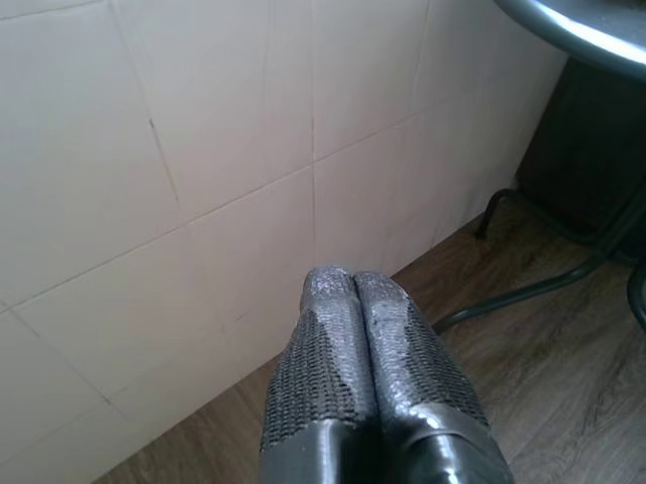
Give a pixel on a pale tiled wall, and its distance along the optical axis in inches. Not visible? Then just say "can't see it".
(x=203, y=151), 17.1 in
What's the length of the vector from pixel (x=452, y=101) to pixel (x=526, y=91)? Measure in inches. Just the number.
10.3
What depth would a depth sensor at the camera report for pixel (x=435, y=48)? Measure in inches. Just the number.
22.5
